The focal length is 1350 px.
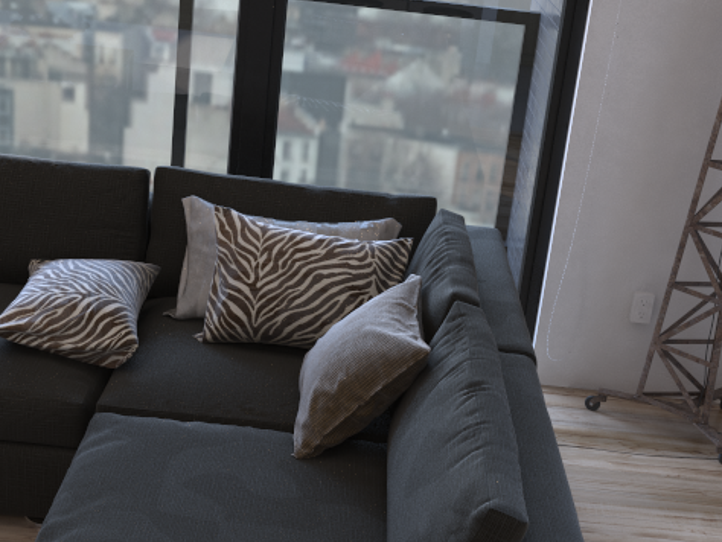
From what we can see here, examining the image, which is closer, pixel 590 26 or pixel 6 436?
pixel 6 436

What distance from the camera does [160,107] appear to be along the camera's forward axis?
4172mm

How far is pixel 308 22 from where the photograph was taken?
13.4 ft

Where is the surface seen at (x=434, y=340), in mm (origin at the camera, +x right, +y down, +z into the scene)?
(159, 149, 2894)

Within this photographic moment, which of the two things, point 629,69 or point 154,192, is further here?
point 629,69

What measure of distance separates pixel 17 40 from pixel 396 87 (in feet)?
3.76

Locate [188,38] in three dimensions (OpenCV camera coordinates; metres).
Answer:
(-0.52, -0.69, 4.11)

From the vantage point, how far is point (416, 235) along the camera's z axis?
145 inches

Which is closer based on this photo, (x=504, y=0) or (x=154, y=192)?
(x=154, y=192)

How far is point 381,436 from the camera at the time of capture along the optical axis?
309 cm

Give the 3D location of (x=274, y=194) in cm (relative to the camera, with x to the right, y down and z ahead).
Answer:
(-23, -21, 369)

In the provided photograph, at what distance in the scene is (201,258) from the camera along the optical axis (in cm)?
354

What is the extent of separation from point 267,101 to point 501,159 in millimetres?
743

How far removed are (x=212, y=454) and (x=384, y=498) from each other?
38 centimetres

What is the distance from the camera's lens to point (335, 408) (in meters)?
2.87

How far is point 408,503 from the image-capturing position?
2.41 metres

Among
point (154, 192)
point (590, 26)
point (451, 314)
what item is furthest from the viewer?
point (590, 26)

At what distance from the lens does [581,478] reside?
12.3 ft

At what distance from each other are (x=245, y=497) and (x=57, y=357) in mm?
806

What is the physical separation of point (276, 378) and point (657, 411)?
1.54 meters

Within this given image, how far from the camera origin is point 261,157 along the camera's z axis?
419 centimetres

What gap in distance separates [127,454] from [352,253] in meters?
0.88

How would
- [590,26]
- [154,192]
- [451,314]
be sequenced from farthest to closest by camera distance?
[590,26], [154,192], [451,314]
